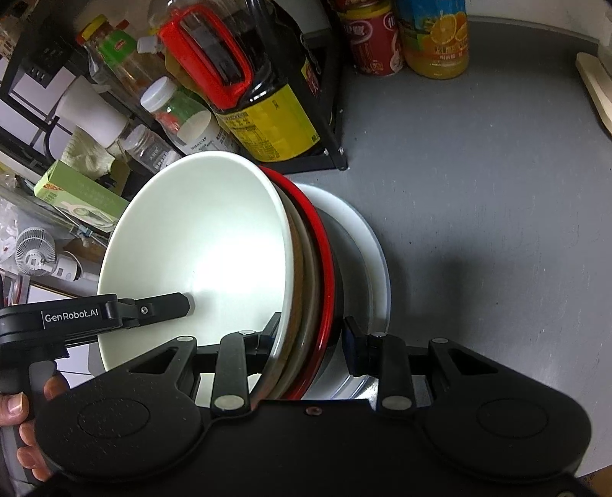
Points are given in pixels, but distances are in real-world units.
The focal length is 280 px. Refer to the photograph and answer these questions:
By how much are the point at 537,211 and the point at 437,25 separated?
20.4cm

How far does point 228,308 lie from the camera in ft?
0.62

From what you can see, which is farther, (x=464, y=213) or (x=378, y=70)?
(x=378, y=70)

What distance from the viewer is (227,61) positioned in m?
0.18

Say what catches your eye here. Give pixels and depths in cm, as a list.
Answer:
- white bowl (199, 245): 19.1 cm

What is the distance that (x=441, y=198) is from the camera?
0.22m

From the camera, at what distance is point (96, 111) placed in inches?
9.38

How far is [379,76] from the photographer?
28.0 cm

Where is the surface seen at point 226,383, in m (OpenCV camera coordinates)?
(-0.023, 0.033, 0.067)

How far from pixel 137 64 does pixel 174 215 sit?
7.92 inches

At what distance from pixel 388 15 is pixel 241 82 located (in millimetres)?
174

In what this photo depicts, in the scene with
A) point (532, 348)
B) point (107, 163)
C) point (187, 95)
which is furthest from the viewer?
point (107, 163)

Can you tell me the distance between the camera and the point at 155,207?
0.17 m

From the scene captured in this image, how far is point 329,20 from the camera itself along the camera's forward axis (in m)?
0.26

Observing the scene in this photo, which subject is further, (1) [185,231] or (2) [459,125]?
(2) [459,125]

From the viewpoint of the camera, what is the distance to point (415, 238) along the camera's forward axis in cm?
21.9

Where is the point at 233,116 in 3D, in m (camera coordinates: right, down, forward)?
(-0.068, -0.120, 0.218)

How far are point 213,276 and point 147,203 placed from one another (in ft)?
0.23
